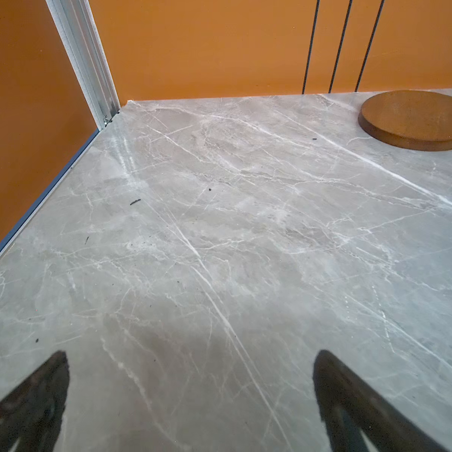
How far forward until the jaws are level with the matte brown wooden disc at pixel (413, 119)? In meters, please.
Answer: Approximately 0.226 m
Estimate the vertical offset, in the gripper's own frame, from the end-effector axis to the matte brown wooden disc at pixel (413, 119). In meters, please.
Answer: Up by 0.057 m
I'm aiming for the matte brown wooden disc at pixel (413, 119): left or right from here?
Answer: Right
